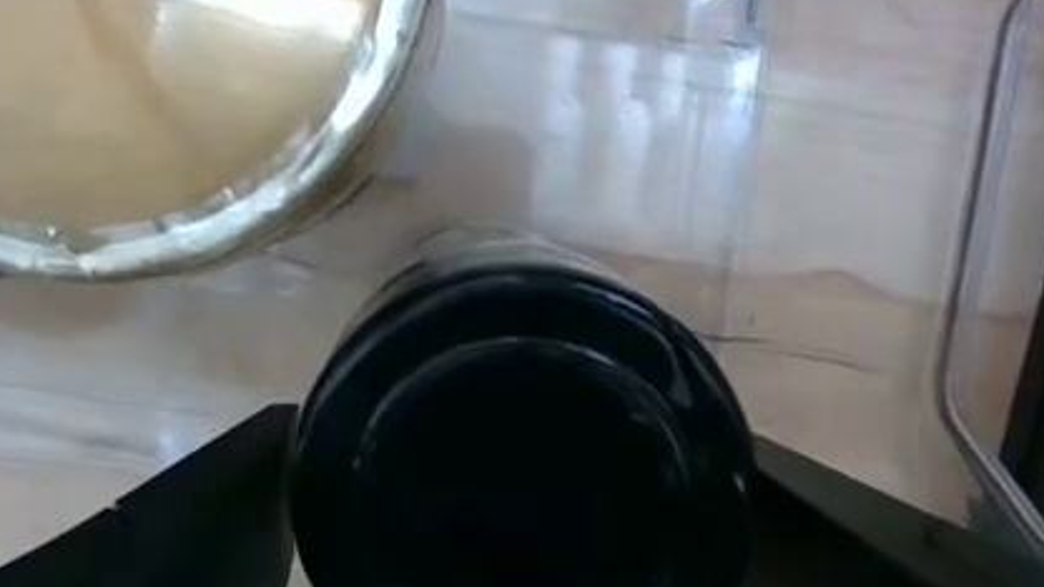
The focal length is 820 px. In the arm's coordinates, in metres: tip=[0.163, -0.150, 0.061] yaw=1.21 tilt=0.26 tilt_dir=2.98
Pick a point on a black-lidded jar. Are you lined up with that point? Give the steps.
Black-lidded jar: at (520, 475)
Going straight down, the gripper lands at: (496, 444)
Offset right in the picture: about 0.001 m
Offset up in the picture: about 0.006 m, ignoring height (the point only appears below the landing spot because of the viewpoint)
Picture right, in the arm's axes = (cos(yaw), sin(yaw)) = (cos(1.21), sin(1.21)) = (0.353, 0.936)
Picture up, in the arm's axes = (-sin(yaw), cos(yaw)) = (-0.936, 0.353)
Move = offset right * picture right + offset up * picture up = 0.001 * (0.353, 0.936) + 0.006 * (-0.936, 0.353) = (-0.005, 0.003) m
New position = tip + move = (0.163, -0.150) + (-0.005, 0.003) = (0.158, -0.147) m
Length of the move = sqrt((-0.005)^2 + 0.003^2) = 0.006 m
Lined up (within 0.02 m)? 0.006 < 0.02, so yes
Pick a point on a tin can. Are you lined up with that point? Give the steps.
Tin can: at (79, 53)
Going straight down, the gripper lands at: (496, 444)
Offset right in the picture: about -0.037 m
Offset up in the picture: about 0.044 m
Picture right, in the arm's axes = (cos(yaw), sin(yaw)) = (cos(1.21), sin(1.21)) = (0.353, 0.936)
Picture up, in the arm's axes = (-sin(yaw), cos(yaw)) = (-0.936, 0.353)
Move = offset right * picture right + offset up * picture up = -0.037 * (0.353, 0.936) + 0.044 * (-0.936, 0.353) = (-0.054, -0.019) m
New position = tip + move = (0.163, -0.150) + (-0.054, -0.019) = (0.109, -0.169) m
Length of the move = sqrt((-0.054)^2 + (-0.019)^2) = 0.057 m
Lined up (within 0.02 m)? 0.057 >= 0.02, so no
